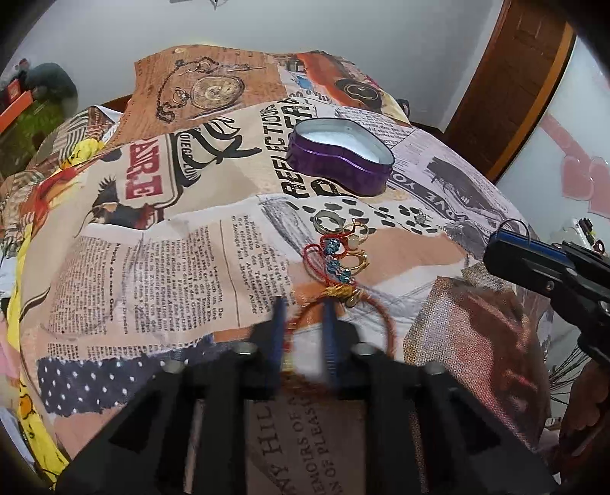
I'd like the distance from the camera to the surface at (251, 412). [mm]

The depth is 87 millimeters.

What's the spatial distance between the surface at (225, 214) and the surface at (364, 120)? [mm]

approx 271 millimeters

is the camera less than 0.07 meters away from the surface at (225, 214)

no

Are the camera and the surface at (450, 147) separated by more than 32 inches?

yes

